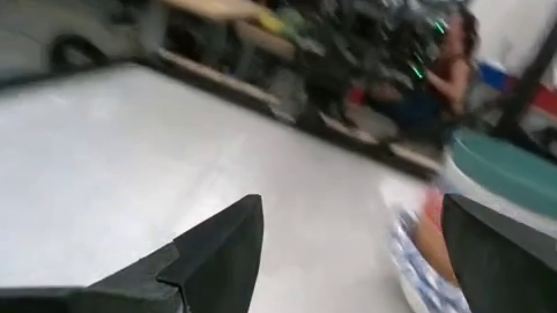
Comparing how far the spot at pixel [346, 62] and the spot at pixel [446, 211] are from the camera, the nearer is the spot at pixel [446, 211].
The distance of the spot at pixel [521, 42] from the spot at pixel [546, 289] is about 196.5 inches.
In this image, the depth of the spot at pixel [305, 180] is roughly 23.2 inches.
